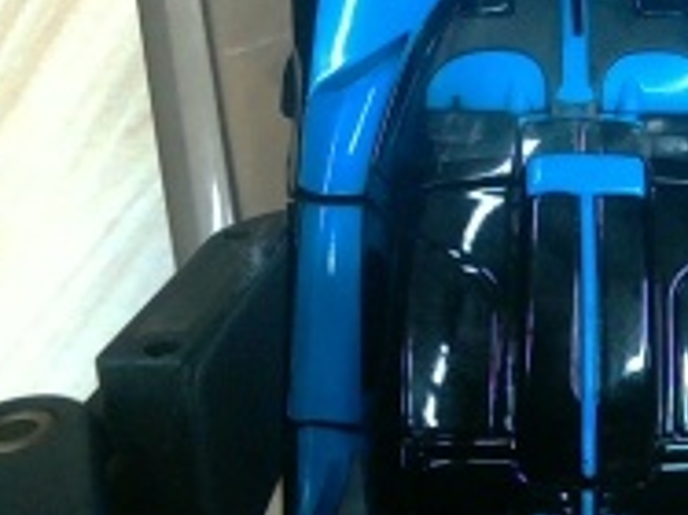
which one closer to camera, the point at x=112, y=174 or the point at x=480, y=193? point at x=480, y=193
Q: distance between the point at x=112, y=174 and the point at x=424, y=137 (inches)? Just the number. 7.6
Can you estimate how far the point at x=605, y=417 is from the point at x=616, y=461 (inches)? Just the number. 0.2
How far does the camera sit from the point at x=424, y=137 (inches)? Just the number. 3.5
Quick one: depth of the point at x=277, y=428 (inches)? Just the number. 3.5
